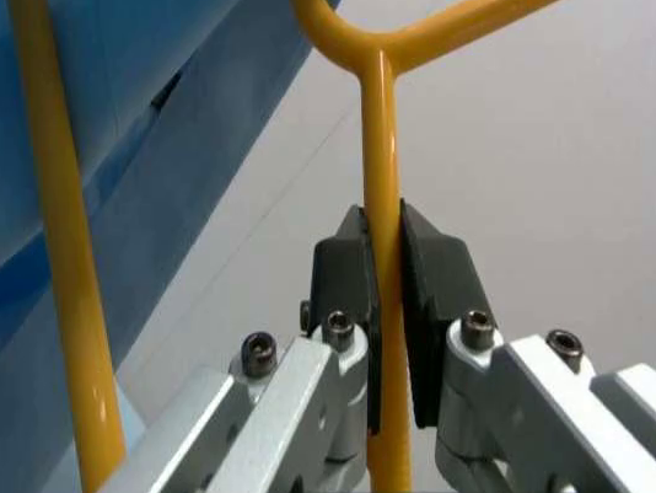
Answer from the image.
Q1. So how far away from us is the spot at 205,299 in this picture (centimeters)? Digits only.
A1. 60.3

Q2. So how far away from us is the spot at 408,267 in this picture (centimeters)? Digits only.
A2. 11.2

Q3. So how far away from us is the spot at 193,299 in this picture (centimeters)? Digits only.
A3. 60.4

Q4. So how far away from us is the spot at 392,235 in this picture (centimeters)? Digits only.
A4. 12.3

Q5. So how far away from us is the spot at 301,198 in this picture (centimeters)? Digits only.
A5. 61.2

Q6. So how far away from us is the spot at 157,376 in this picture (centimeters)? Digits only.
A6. 58.6

